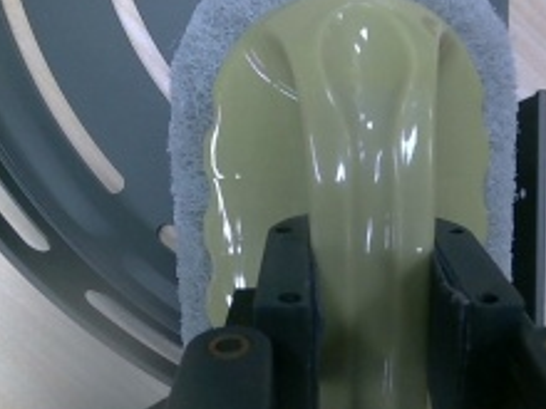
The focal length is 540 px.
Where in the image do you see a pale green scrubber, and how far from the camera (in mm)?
(351, 179), 90 mm

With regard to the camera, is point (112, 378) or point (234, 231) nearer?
point (234, 231)

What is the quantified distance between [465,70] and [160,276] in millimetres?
144

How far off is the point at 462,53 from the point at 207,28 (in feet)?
0.18

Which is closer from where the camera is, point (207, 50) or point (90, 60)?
point (207, 50)

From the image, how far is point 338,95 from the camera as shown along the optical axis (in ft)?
0.30

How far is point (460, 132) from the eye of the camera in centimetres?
11.4

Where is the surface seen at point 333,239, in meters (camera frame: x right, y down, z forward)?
(0.010, 0.006, 0.090)

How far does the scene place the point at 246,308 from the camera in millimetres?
87

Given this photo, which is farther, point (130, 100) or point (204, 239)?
point (130, 100)

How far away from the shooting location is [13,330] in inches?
8.71

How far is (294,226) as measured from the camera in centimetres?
9.9

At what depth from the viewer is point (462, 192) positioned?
4.60 inches

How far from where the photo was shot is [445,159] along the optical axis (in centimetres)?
11.4

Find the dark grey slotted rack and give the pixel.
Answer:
(40, 90)

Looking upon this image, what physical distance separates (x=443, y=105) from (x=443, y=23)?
0.02m

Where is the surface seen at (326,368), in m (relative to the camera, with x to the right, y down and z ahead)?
(0.009, 0.028, 0.091)

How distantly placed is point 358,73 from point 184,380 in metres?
0.06

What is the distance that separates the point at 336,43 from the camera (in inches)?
3.65
